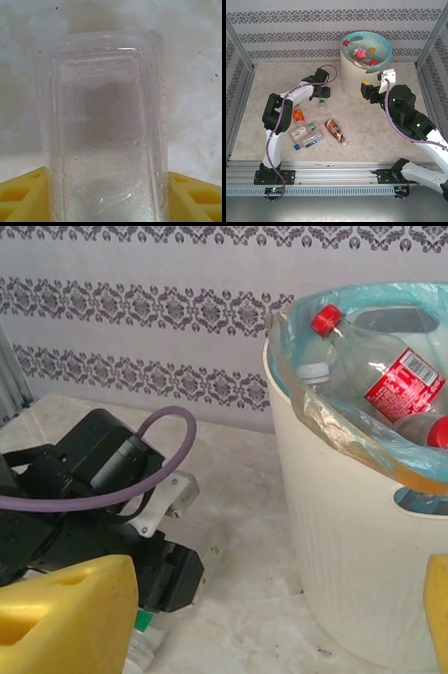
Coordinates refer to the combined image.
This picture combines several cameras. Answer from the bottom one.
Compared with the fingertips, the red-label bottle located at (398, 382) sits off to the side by 11 centimeters to the right.
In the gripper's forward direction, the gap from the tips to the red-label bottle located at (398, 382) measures 30 centimeters.
